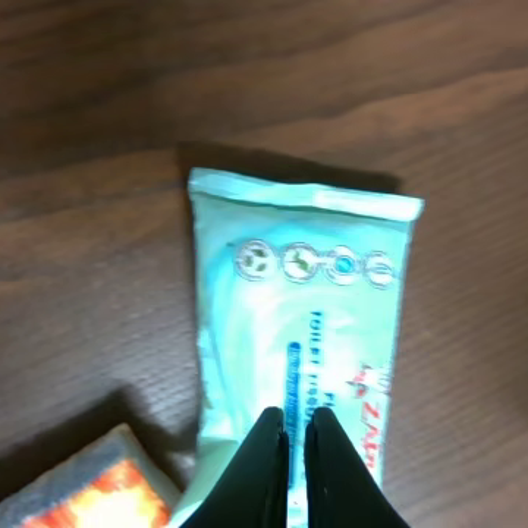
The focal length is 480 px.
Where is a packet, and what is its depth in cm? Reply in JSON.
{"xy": [304, 244], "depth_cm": 16.0}
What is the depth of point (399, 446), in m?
0.209
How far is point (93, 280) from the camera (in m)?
0.168
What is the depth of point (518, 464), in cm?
22.8
